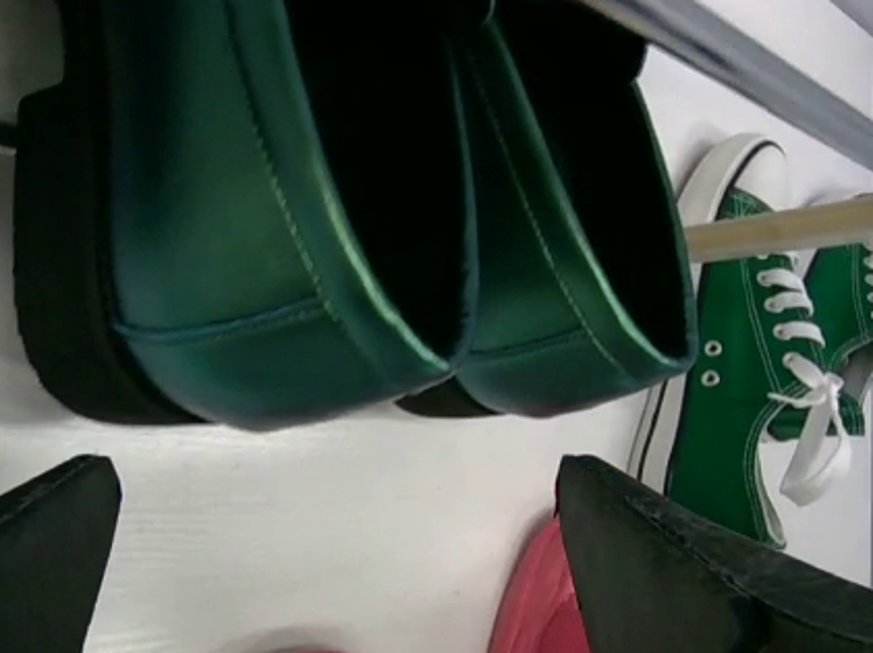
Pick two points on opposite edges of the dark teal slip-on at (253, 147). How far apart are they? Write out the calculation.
Real size ≈ 11.5 cm
Edge pixels: (22, 138), (468, 157)
Apparent size = √((468 - 22)² + (157 - 138)²) = 446 px
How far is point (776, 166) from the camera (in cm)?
49.5
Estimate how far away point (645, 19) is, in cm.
14.0
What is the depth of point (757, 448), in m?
0.418
